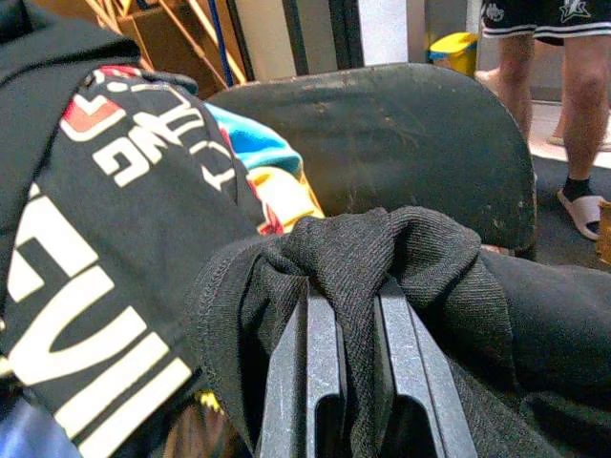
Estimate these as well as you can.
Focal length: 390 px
How far does the camera sit from the black chair at (383, 134)?
a) 36.3 centimetres b) 58.9 centimetres
-> a)
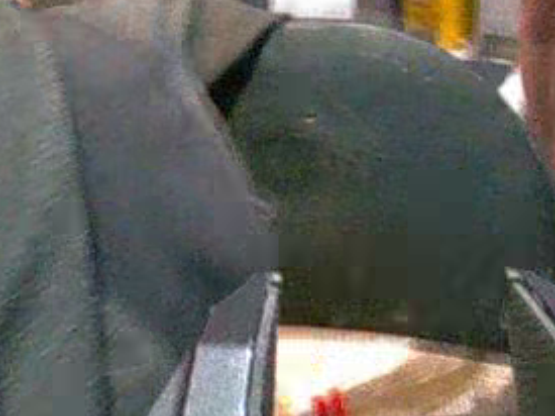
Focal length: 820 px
How far does the camera sit from pixel (445, 239)?
a) 28.1 centimetres b) 40.3 centimetres
-> b)
